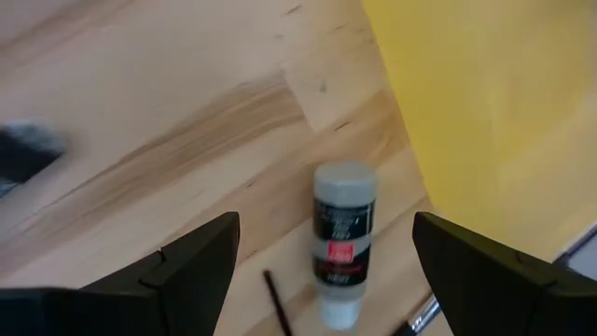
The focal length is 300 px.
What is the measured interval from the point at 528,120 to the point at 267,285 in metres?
0.23

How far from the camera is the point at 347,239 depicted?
0.16m

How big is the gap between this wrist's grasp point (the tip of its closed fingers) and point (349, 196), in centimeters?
4.6

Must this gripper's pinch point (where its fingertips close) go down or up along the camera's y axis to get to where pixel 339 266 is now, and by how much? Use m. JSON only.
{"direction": "down", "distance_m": 0.033}

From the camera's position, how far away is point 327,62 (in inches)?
6.21

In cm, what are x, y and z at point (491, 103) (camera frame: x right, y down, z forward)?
(13.4, -4.8, 21.1)

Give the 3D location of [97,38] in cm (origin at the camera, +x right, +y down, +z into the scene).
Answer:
(-8.2, -5.3, 12.0)

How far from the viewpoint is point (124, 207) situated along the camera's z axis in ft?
0.47

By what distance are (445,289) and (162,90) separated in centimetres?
13.4

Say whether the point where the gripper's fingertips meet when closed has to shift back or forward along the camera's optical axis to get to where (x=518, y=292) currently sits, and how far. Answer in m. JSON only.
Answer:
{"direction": "back", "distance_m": 0.047}

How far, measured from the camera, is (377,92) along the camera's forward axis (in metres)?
0.17

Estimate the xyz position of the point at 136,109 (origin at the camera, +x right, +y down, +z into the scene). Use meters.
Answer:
(-0.073, -0.027, 0.133)

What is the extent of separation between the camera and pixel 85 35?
118mm

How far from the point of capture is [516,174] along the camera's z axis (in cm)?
24.3

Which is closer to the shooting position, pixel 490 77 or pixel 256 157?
pixel 256 157

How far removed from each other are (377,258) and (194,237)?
16.6 cm

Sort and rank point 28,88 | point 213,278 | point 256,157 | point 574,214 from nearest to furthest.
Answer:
1. point 213,278
2. point 28,88
3. point 256,157
4. point 574,214

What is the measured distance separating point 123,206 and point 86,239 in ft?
0.07

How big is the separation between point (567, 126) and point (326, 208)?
0.771ft

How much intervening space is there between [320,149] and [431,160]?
0.09 metres

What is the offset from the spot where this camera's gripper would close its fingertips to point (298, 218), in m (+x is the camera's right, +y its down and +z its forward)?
(-0.011, 0.010, 0.073)

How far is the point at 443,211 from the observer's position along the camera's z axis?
8.97 inches

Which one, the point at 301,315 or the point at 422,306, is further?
the point at 422,306

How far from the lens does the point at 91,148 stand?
13.2cm

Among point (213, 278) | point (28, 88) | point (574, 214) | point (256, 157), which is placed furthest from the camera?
point (574, 214)

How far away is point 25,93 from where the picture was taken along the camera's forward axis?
0.385 feet

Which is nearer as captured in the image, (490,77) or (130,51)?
(130,51)
